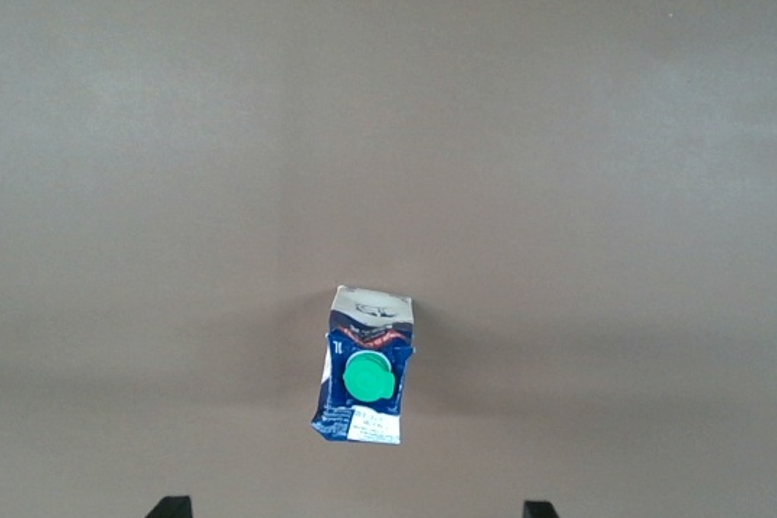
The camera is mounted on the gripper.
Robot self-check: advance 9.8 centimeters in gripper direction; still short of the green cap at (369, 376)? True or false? True.
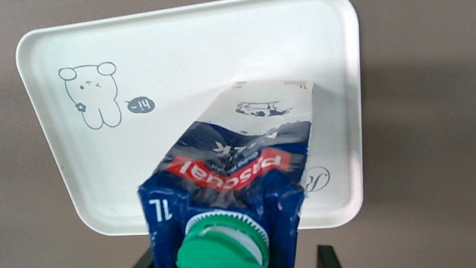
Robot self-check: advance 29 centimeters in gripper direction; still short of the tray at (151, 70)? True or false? False.
